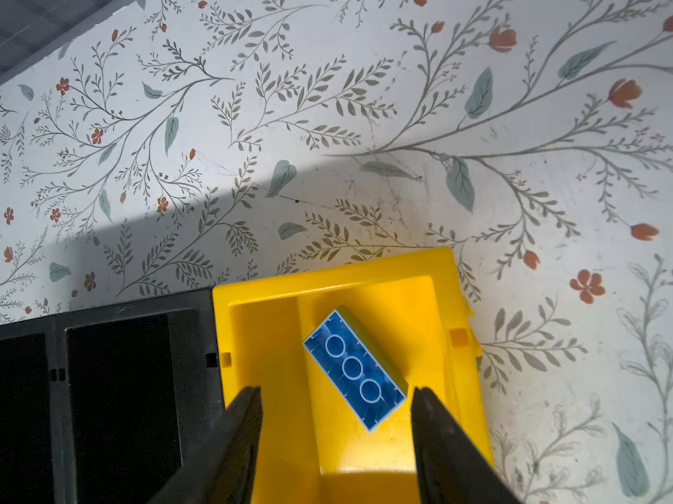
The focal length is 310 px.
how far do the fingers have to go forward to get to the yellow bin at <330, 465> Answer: It's 5.9 cm.
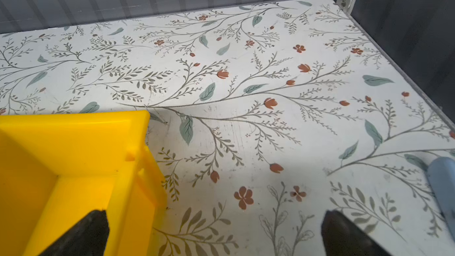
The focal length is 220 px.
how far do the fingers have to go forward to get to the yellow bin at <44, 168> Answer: It's 8.5 cm.
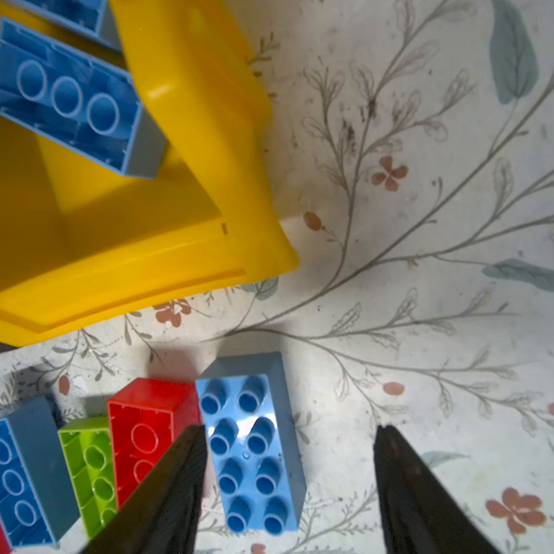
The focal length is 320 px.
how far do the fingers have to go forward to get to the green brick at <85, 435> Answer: It's 4.5 cm.
